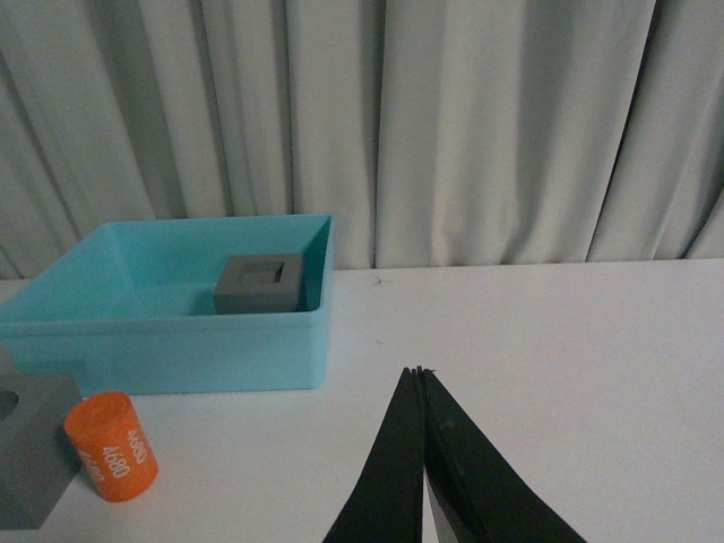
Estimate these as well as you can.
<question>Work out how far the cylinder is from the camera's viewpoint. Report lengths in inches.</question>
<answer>13.1 inches</answer>
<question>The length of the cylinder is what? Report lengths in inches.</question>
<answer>3.6 inches</answer>
